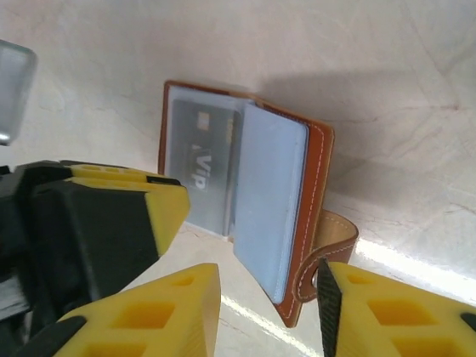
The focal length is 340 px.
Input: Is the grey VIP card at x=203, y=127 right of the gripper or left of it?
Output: Measured against the claw, the grey VIP card at x=203, y=127 lies left.
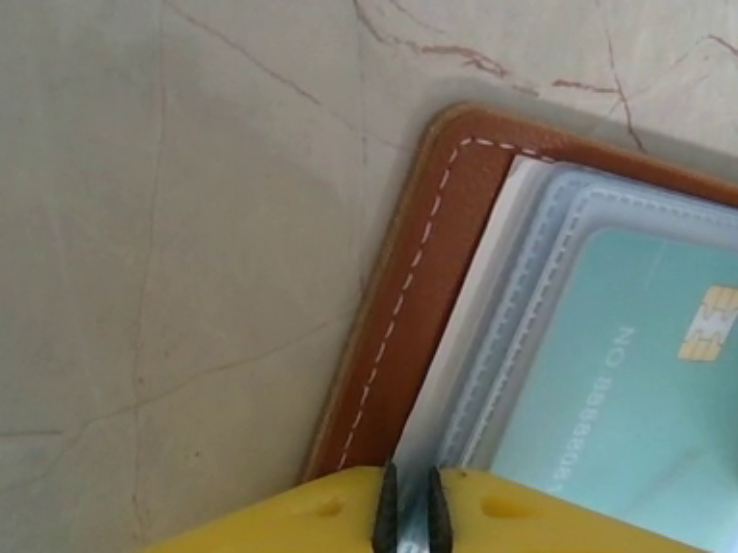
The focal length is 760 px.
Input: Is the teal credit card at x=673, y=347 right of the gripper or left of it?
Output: Measured against the claw, the teal credit card at x=673, y=347 lies right.
